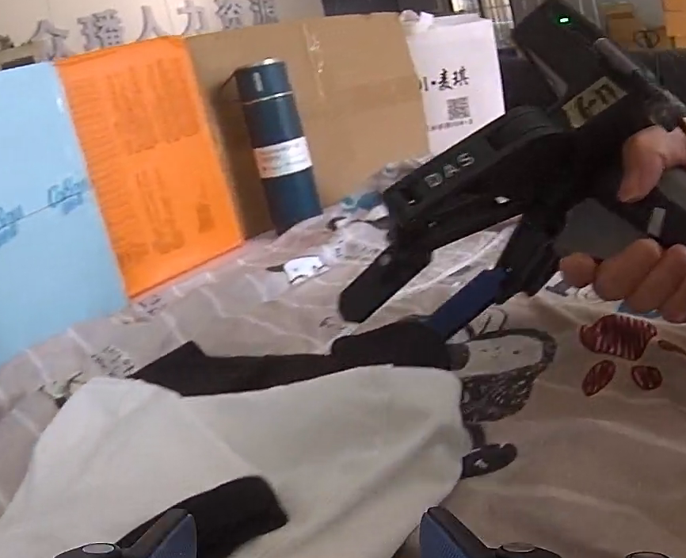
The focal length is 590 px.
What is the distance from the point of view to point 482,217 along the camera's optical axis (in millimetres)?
254

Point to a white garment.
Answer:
(276, 442)

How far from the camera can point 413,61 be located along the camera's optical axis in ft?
3.114

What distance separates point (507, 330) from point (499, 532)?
0.512ft

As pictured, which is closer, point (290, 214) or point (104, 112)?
point (104, 112)

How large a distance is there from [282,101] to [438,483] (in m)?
0.568

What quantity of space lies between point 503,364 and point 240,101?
520mm

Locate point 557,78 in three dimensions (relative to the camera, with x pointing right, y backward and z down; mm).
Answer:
(98, -251, -95)

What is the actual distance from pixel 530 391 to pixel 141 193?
512 mm

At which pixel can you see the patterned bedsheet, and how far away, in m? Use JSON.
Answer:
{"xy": [624, 482], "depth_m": 0.192}

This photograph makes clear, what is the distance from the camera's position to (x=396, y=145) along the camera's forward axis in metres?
0.934

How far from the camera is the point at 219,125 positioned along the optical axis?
71.0 centimetres

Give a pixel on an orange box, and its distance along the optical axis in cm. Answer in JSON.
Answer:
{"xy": [157, 165], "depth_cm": 65.4}

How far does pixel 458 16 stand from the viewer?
40.78 inches

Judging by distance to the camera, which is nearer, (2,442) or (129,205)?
(2,442)

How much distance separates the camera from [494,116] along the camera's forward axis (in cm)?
110.6

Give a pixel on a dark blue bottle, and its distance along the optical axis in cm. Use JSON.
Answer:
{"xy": [280, 149], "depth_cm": 70.0}

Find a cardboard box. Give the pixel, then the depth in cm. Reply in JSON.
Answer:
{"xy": [339, 93], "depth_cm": 84.7}

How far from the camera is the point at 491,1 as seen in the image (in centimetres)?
566.0

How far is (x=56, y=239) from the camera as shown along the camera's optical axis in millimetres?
497

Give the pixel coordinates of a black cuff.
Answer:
[240, 506]

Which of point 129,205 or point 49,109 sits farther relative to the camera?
point 129,205

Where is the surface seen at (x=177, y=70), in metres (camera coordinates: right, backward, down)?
(-0.193, -0.663, -0.255)
